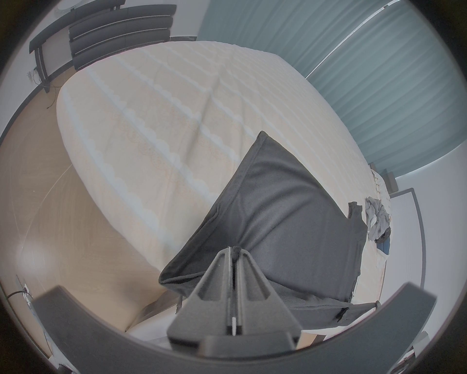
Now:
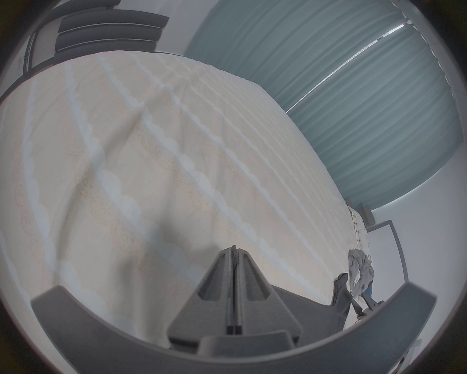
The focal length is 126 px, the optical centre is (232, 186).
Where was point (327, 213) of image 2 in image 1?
[342, 155]
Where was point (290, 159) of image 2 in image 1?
[306, 110]
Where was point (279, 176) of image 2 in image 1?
[296, 116]
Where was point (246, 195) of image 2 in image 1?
[276, 118]
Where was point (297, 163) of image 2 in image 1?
[312, 114]
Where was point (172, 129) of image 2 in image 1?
[234, 86]
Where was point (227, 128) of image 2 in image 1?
[260, 87]
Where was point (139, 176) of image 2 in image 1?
[228, 101]
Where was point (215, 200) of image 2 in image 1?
[261, 115]
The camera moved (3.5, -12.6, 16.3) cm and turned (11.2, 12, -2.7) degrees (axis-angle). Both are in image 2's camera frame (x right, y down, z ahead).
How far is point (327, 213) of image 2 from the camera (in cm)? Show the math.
Same point in image 1: (342, 155)
Lens distortion: too large to triangulate
Depth by eye: about 41.4 cm
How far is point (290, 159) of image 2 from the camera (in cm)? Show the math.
Same point in image 1: (306, 110)
Lens distortion: too large to triangulate
Depth by eye: about 36.8 cm
